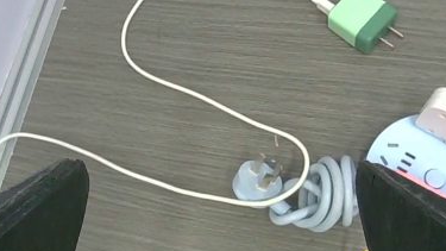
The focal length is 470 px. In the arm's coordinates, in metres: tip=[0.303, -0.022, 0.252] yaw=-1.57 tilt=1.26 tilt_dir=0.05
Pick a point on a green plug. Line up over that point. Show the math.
Green plug: pixel (364, 20)
Spot straight below the gripper: (275, 248)
Offset right in the picture ≈ 0.083 m
Offset up in the picture ≈ 0.176 m
Picture right, in the arm's axes = (cos(yaw), sin(yaw)) = (cos(-1.57), sin(-1.57)) = (0.001, -1.000)
Picture up, in the arm's axes = (-sin(yaw), cos(yaw)) = (1.000, 0.001)
Move = offset right × picture right + offset up × picture up = 0.083 × (0.001, -1.000) + 0.176 × (1.000, 0.001) = (0.176, -0.083) m
Target = tip + move = (0.303, -0.022) + (0.176, -0.083) = (0.479, -0.105) m
Distance to move = √(0.176² + (-0.083)²) = 0.195 m
Lined up to begin with (within 0.02 m)? 0.195 ≥ 0.02, so no
